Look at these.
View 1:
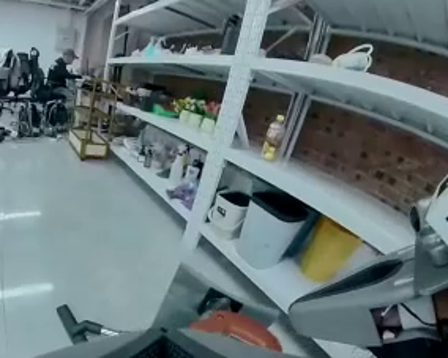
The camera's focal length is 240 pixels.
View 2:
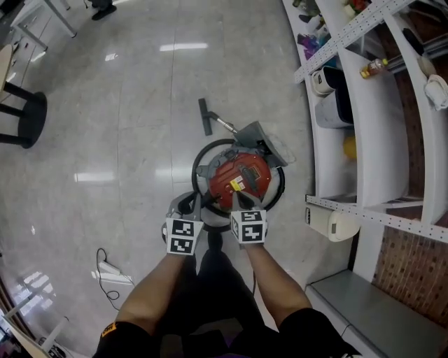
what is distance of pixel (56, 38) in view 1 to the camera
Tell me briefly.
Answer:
Measured from the camera, pixel (56, 38) in view 1 is 4.50 m away.
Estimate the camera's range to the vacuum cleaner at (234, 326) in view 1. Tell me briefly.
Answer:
The vacuum cleaner at (234, 326) in view 1 appears at a camera distance of 0.40 m.
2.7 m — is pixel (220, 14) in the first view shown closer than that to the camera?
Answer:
Yes
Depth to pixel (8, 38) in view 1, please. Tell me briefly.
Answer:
The z-distance from the camera to pixel (8, 38) in view 1 is 3.74 m.
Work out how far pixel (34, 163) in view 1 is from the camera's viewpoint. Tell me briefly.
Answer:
Relative to the camera, pixel (34, 163) in view 1 sits at a depth of 1.70 m.
